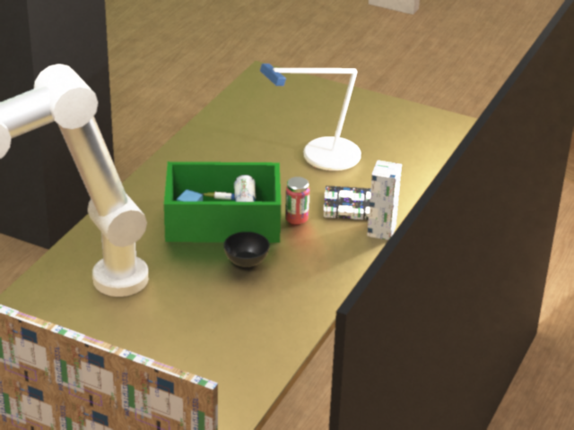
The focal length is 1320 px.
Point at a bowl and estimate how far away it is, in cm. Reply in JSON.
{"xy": [246, 248], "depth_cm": 339.5}
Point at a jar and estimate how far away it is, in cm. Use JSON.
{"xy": [297, 201], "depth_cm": 345.5}
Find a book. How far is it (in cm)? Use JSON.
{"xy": [347, 202], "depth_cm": 355.9}
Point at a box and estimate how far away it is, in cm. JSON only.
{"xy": [384, 200], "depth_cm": 339.2}
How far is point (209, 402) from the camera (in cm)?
257.8
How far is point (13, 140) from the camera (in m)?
4.408
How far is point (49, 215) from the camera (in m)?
4.543
